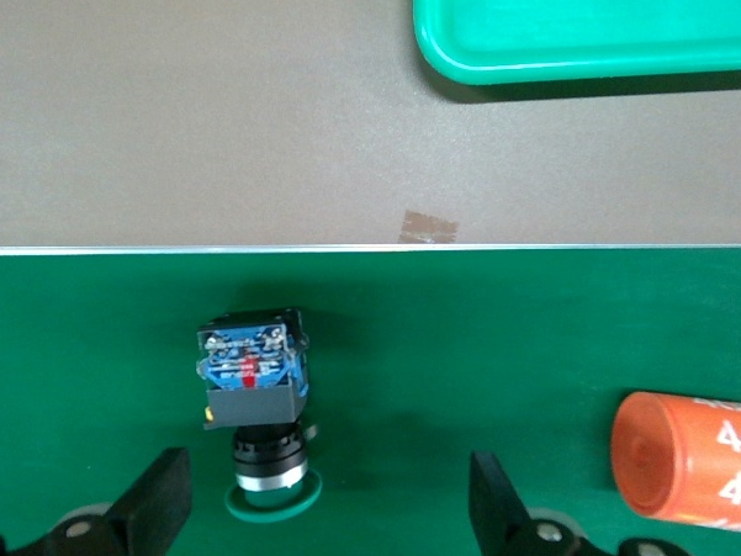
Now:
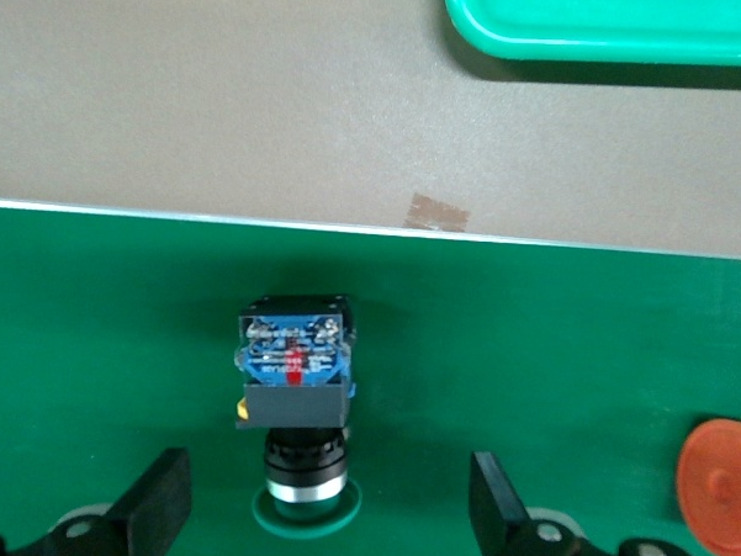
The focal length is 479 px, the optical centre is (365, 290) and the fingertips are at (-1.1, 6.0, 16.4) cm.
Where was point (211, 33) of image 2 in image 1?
[213, 85]
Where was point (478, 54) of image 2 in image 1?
[451, 82]
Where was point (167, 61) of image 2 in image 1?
[175, 112]
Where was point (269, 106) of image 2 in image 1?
[269, 144]
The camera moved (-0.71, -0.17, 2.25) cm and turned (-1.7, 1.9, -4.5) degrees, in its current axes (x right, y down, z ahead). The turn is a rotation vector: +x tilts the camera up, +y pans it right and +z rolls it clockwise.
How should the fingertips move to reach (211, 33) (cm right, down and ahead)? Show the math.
In image 1: (213, 85)
Lens distortion: small
Without the rotation = (213, 85) rotated by (1.7, -1.9, 4.5) degrees = (211, 53)
Disparity in y = 53 − 33 = 20 px
Pixels from centre = 53 − 290 = -237 px
Depth = (focal length × move down − pixels from centre × move ahead) / disparity = (479 × (-0.17) − (-237) × 2.25) / 20 = (-81.43 − (-533.25)) / 20 = 451.82 / 20 = 22.6 cm
Right of the camera ≈ -7.4 cm
Down from the camera ≈ -12.3 cm
From the fingertips = (right, down, depth) − fingertips = (-7.4, -12.3, 22.6) − (-1.1, 6.0, 16.4) = (-6.3, -18.3, 6.2) cm
Between the fingers? no
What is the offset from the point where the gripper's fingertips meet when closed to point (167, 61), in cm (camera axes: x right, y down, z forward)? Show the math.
In image 1: (175, 112)
Lens distortion: small
Without the rotation = (175, 112) rotated by (1.7, -1.9, 4.5) degrees = (170, 78)
Disparity in y = 78 − 61 = 17 px
Pixels from centre = 78 − 290 = -212 px
Depth = (focal length × move down − pixels from centre × move ahead) / disparity = (479 × (-0.17) − (-212) × 2.25) / 17 = (-81.43 − (-477)) / 17 = 395.57 / 17 = 23.3 cm
Right of the camera ≈ -9.8 cm
Down from the camera ≈ -11.3 cm
From the fingertips = (right, down, depth) − fingertips = (-9.8, -11.3, 23.3) − (-1.1, 6.0, 16.4) = (-8.7, -17.3, 6.9) cm
Between the fingers? no
